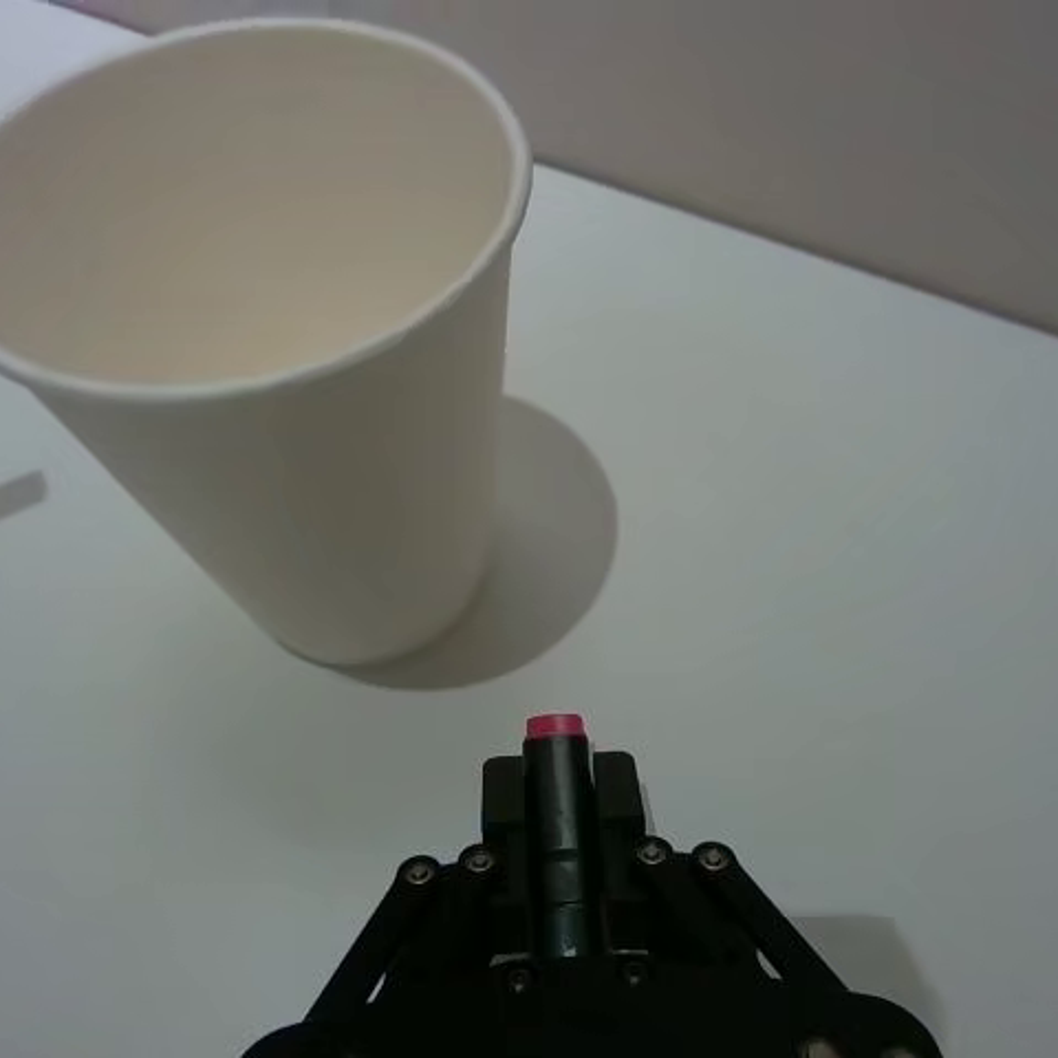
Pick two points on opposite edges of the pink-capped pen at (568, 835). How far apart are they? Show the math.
Real size ≈ 1.1 cm
Endpoints: (530, 838), (596, 834)
Size in the image = √((596 − 530)² + (838 − 834)²) = 66 px
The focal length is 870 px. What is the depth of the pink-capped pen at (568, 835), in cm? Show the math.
Distance from the camera = focal length × real size ÷ size in the image = 870 × 1.1 ÷ 66 = 14.5 cm
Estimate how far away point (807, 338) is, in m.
0.263
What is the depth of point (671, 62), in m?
0.259
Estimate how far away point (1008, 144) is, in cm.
22.9
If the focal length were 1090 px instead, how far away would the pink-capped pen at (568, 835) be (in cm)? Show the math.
Distance from the camera = focal length × real size ÷ size in the image = 1090 × 1.1 ÷ 66 = 18.2 cm
